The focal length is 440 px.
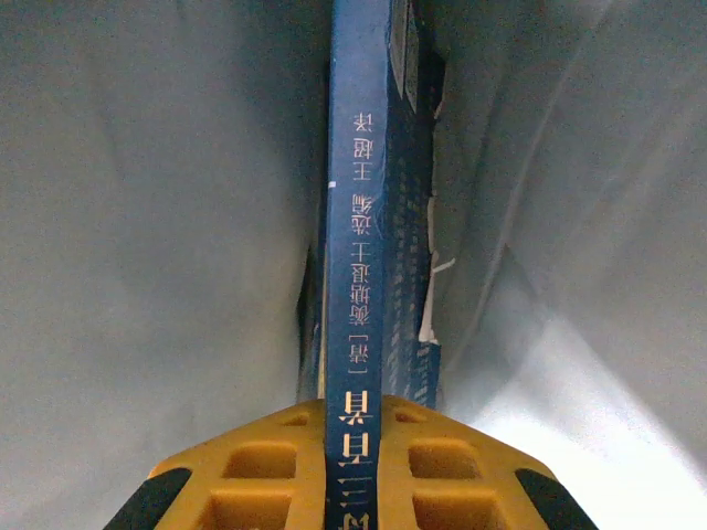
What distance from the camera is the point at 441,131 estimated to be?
161 millimetres

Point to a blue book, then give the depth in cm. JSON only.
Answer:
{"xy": [356, 221], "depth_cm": 6.8}

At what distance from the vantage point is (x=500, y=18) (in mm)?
145

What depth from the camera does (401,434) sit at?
0.074 metres

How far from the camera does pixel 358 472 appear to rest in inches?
2.64

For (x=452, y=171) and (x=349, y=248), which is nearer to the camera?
(x=349, y=248)

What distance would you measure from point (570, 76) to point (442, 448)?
0.115 metres

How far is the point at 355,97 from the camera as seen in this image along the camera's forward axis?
68 millimetres

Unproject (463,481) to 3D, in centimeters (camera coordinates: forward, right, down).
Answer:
(6.1, 1.6, 3.1)

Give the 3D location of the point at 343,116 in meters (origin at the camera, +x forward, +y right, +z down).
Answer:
(0.067, -0.001, -0.023)

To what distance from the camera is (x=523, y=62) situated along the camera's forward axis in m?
0.141

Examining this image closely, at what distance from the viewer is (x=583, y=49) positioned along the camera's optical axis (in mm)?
125

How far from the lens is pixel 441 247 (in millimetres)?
170

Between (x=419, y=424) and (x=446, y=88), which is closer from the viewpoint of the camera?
(x=419, y=424)

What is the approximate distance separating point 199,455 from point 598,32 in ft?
0.473

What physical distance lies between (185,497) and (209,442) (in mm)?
15

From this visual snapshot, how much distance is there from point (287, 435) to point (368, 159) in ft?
0.157
